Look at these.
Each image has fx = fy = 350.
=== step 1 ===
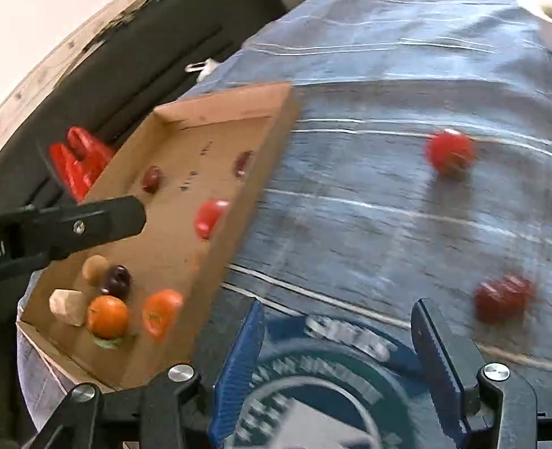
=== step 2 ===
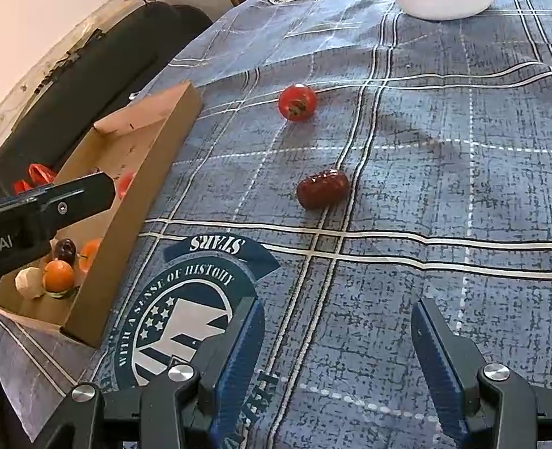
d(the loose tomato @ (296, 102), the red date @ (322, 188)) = 0.096 m
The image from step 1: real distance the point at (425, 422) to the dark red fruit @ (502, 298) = 0.070 m
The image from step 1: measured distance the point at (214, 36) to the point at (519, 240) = 1.241 m
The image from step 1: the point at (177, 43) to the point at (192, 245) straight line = 1.086 m
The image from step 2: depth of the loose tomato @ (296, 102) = 0.263 m
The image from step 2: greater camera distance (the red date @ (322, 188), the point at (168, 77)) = the point at (168, 77)
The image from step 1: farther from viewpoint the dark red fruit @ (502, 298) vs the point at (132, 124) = the point at (132, 124)
